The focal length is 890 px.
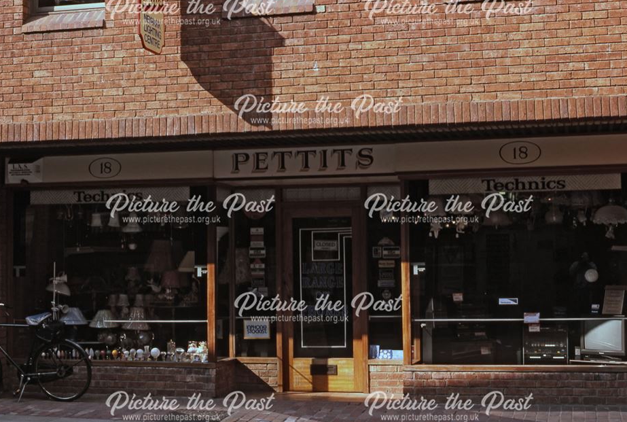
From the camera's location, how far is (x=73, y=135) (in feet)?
33.9

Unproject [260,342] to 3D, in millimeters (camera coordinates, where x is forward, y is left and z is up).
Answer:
(11572, 690, -1707)

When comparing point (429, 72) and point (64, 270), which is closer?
point (429, 72)

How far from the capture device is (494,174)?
10289 millimetres

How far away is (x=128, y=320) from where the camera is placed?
11591mm

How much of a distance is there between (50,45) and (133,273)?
10.1 feet

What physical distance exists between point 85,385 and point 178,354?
1193 millimetres

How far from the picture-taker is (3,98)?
10.7m

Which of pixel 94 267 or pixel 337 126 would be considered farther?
pixel 94 267

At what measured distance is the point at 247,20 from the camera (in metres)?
10.1

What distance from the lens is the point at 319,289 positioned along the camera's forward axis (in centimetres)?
1148

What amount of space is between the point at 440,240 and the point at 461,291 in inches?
25.7

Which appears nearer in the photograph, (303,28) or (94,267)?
(303,28)

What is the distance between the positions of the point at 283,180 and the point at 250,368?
97.8 inches

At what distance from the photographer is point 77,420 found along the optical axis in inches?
382

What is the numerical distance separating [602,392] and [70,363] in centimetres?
636

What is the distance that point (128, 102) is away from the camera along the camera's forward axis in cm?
1031

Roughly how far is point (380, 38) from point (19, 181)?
5.17 metres

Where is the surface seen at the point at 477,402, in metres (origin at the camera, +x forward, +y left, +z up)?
(10.22, -1.89, -2.21)

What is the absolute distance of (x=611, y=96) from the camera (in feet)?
29.8

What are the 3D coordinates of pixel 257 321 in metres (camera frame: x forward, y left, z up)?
(11.58, 0.73, -1.43)
